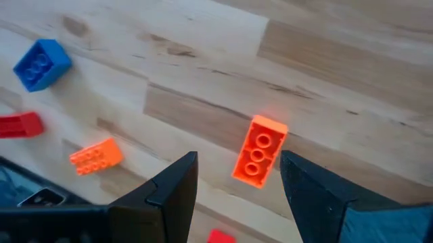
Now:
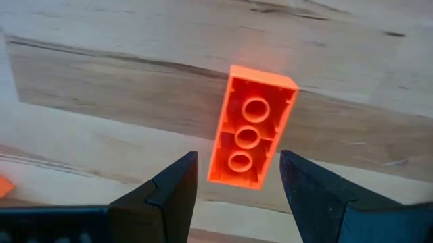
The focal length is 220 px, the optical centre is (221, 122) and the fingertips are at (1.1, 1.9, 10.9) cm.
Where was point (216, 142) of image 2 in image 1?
[240, 155]
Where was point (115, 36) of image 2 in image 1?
[200, 90]
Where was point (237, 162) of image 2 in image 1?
[249, 168]
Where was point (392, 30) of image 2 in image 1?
[351, 110]
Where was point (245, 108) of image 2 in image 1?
[258, 138]
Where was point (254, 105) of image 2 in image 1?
[263, 138]
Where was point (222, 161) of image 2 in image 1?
[241, 166]
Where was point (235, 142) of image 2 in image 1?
[250, 157]
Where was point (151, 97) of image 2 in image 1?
[211, 123]
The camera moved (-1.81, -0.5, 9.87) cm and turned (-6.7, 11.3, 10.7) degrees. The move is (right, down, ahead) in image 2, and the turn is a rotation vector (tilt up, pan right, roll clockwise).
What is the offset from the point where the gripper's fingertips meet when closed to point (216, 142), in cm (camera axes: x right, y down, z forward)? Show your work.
Same point in image 1: (240, 155)
Lens distortion: small
With the camera's turn undone = (240, 155) rotated by (6.7, -11.3, -10.7) degrees = (200, 129)
Disparity in x = 200 − 216 = -16 px
Pixels from centre = 200 − 221 = -21 px
Depth = (focal length × move right − pixels from centre × move ahead) ÷ disparity = (220 × (-1.81) − (-21) × 9.87) ÷ (-16) = (-398.2 − (-207.27)) ÷ (-16) = -190.93 ÷ (-16) = 11.9 cm
Right of the camera = (x − centre x) × depth ÷ focal length = (216 − 221) × 11.9 ÷ 220 = -0.3 cm
Down from the camera = (y − centre y) × depth ÷ focal length = (142 − 122) × 11.9 ÷ 220 = 1.1 cm
From the fingertips = (right, down, depth) − fingertips = (-0.3, 1.1, 11.9) − (1.1, 1.9, 10.9) = (-1.4, -0.8, 1.0) cm
Between the fingers? maybe
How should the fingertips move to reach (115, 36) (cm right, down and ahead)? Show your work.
Same point in image 1: (200, 90)
Lens distortion: small
With the camera's turn undone = (200, 90) rotated by (6.7, -11.3, -10.7) degrees = (145, 70)
Disparity in y = 70 − 36 = 34 px
Pixels from centre = 70 − 122 = -52 px
Depth = (focal length × move down − pixels from centre × move ahead) ÷ disparity = (220 × (-0.5) − (-52) × 9.87) ÷ 34 = (-110 − (-513.24)) ÷ 34 = 403.24 ÷ 34 = 11.9 cm
Right of the camera = (x − centre x) × depth ÷ focal length = (115 − 221) × 11.9 ÷ 220 = -5.7 cm
Down from the camera = (y − centre y) × depth ÷ focal length = (36 − 122) × 11.9 ÷ 220 = -4.7 cm
From the fingertips = (right, down, depth) − fingertips = (-5.7, -4.7, 11.9) − (1.1, 1.9, 10.9) = (-6.8, -6.6, 1.0) cm
Between the fingers? no
